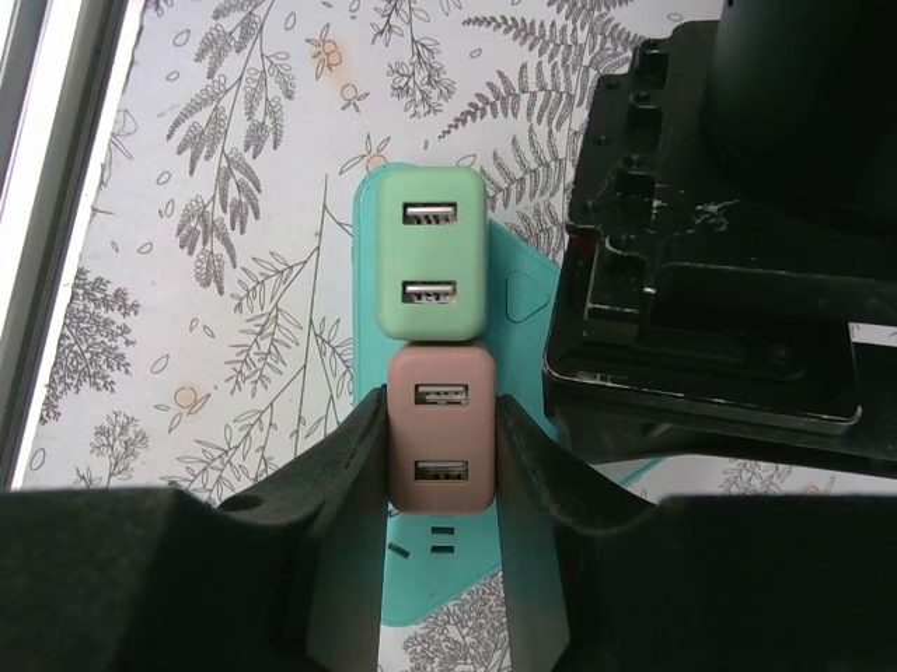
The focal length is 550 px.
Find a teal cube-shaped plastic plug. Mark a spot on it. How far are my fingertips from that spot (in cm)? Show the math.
Where the fingertips would meet: pixel (444, 404), depth ≈ 14.9 cm
Teal cube-shaped plastic plug: pixel (430, 209), depth ≈ 12.7 cm
Ahead = object depth - fingertip depth = 12.7 - 14.9 = -2.2 cm
Right of the fingertips ≈ -0.3 cm
Down from the fingertips ≈ -4.8 cm
Straight-line distance = √(ahead² + right² + down²) = √((-2.2)² + (-0.3)² + (-4.8)²) = 5.3 cm
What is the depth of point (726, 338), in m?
0.097
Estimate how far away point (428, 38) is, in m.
0.202
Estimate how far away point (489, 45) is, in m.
0.206
